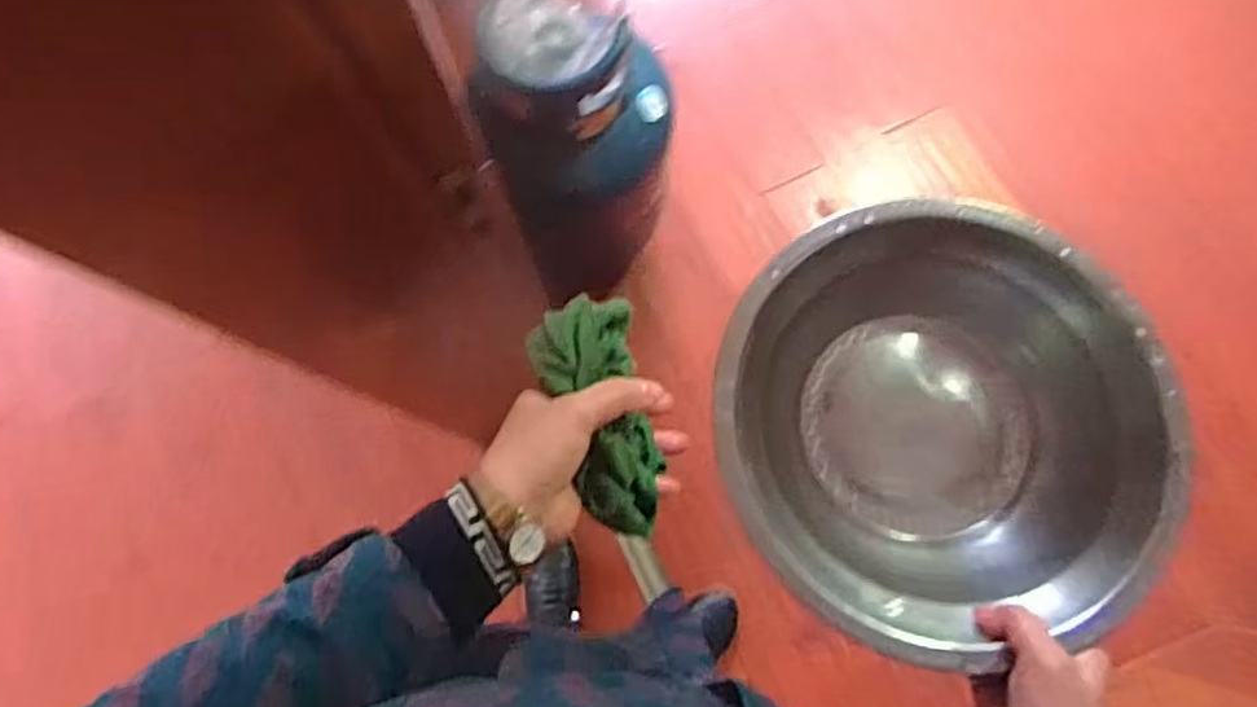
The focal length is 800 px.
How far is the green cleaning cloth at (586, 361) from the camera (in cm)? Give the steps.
Edges: (574, 297), (629, 537)
Real size ≈ 14.4 cm
Size in the image = √((629 − 574)² + (537 − 297)²) = 246 px
Distance from the camera = focal length × real size / size in the image = 800 × 14.4 / 246 = 46.8 cm
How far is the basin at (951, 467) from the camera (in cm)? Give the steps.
Edges: (715, 437), (1190, 437)
Real size ≈ 30.7 cm
Size in the image = 1190 − 715 = 475 px
Distance from the camera = focal length × real size / size in the image = 800 × 30.7 / 475 = 51.7 cm
